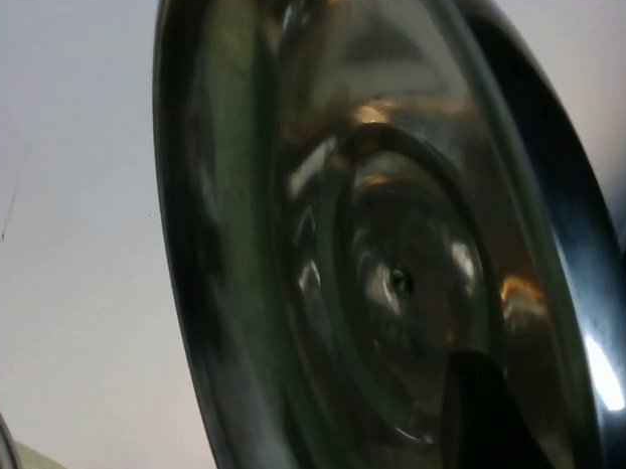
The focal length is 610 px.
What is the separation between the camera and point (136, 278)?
72.6 cm

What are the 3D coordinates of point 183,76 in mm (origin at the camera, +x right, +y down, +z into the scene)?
(-41, -50, 194)

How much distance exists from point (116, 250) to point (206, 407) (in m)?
0.504

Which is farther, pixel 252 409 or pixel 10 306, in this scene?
pixel 10 306

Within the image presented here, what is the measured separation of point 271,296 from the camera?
21.9 centimetres

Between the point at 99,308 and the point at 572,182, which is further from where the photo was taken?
the point at 99,308

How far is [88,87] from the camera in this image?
580 mm

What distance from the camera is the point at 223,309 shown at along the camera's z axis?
8.69 inches

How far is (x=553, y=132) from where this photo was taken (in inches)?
3.44

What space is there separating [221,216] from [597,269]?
0.152 metres

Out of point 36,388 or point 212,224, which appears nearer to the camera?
point 212,224

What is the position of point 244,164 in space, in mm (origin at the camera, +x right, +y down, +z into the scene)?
(-23, -24, 207)

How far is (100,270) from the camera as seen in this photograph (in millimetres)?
701

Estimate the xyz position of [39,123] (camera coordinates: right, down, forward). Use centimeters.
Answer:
(-26.0, -10.6, 58.5)

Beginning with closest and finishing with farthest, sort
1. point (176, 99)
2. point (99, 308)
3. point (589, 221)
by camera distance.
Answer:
point (589, 221) < point (176, 99) < point (99, 308)

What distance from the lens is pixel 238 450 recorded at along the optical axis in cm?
21.9

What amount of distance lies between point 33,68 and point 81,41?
0.162 feet

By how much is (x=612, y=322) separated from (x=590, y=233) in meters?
0.012

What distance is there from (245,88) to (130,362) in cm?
68.8

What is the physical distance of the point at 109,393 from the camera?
825 millimetres

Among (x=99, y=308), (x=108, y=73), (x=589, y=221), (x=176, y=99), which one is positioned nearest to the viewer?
(x=589, y=221)

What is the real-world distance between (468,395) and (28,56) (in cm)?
56.4

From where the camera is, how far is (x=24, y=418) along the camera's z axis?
31.30 inches
